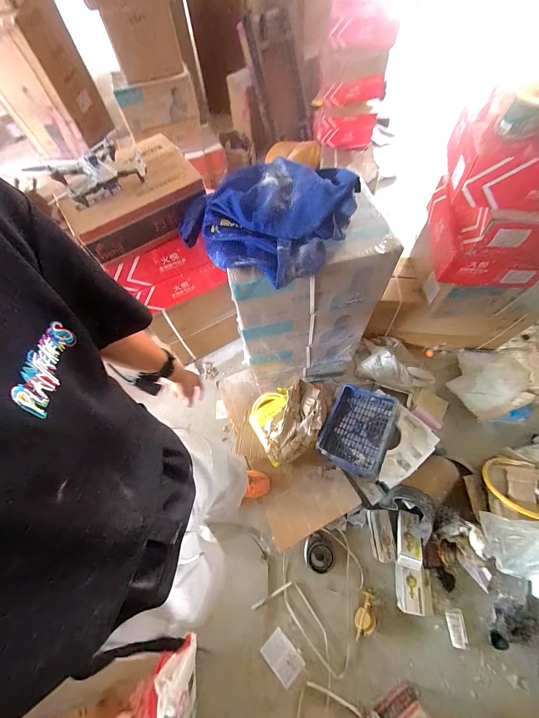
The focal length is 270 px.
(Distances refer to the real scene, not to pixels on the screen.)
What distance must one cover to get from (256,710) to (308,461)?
90.3 centimetres

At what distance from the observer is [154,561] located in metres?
0.402

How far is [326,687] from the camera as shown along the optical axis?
1012mm

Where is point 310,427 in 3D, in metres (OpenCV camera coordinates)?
(0.187, 0.311, 1.249)

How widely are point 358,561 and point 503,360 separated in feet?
4.206

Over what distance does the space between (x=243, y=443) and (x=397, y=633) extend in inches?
37.90

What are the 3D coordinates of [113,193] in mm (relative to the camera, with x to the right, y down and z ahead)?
(-455, -480, 799)

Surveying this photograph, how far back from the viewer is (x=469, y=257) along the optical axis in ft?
2.965

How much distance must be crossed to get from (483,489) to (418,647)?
668 mm

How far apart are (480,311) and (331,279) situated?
851 millimetres

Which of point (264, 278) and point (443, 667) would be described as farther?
point (443, 667)

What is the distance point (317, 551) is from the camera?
3.822ft

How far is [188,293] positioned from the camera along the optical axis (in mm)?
1116

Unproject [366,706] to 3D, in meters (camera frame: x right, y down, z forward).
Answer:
(0.347, 1.244, 0.983)

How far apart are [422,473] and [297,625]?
2.626 feet

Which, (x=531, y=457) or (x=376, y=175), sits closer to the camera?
(x=531, y=457)

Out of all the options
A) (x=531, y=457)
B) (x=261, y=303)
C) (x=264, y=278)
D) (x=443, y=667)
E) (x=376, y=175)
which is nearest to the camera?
(x=264, y=278)

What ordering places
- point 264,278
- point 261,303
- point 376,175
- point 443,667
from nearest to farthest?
1. point 264,278
2. point 261,303
3. point 443,667
4. point 376,175

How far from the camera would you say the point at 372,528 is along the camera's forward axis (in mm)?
1166

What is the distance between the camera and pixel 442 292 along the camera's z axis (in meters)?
1.112

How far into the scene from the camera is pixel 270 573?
1.147m

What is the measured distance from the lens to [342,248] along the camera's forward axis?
0.746 metres

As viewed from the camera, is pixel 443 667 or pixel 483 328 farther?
pixel 483 328
